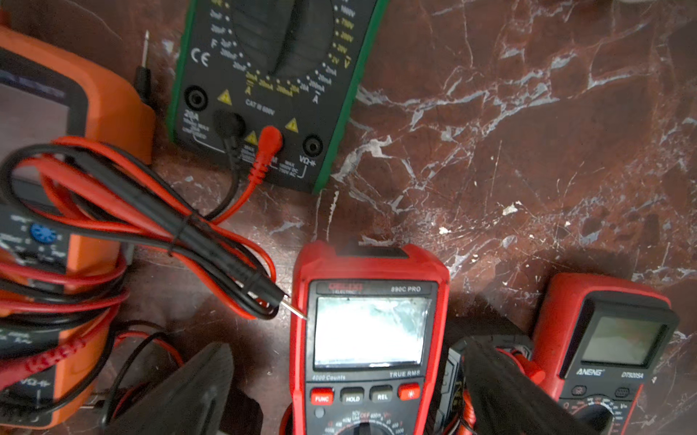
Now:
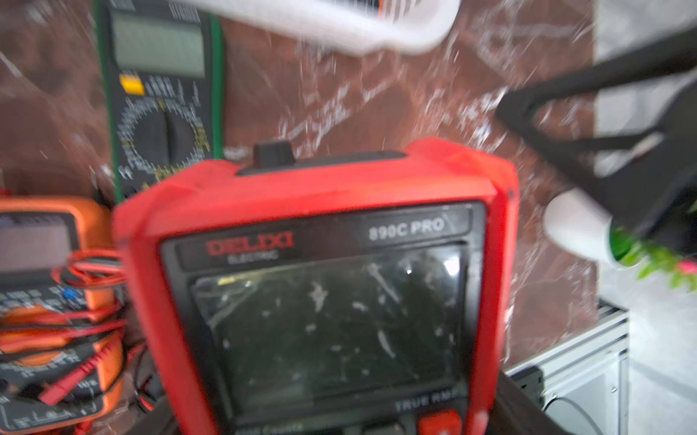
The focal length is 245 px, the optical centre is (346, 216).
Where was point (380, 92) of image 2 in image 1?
[615, 82]
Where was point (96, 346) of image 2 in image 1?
[63, 333]
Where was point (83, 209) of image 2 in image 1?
[106, 90]
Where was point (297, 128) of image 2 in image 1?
[472, 95]
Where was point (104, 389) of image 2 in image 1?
[57, 399]
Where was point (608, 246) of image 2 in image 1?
out of view
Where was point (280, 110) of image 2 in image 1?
[461, 52]
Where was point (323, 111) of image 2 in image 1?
[520, 80]
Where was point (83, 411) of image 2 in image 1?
[19, 420]
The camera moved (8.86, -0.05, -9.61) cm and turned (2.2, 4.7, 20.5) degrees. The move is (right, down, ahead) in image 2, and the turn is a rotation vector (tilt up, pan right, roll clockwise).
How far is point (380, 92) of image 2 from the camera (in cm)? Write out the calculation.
Match in image 1: (615, 82)
Lens distortion: small, but non-square pixels can throw off triangulation
Depth by eye ≈ 27.8 cm
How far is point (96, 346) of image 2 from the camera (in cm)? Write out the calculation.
Match in image 1: (63, 333)
Lens distortion: small, but non-square pixels can throw off triangulation
Depth by eye ≈ 19.3 cm
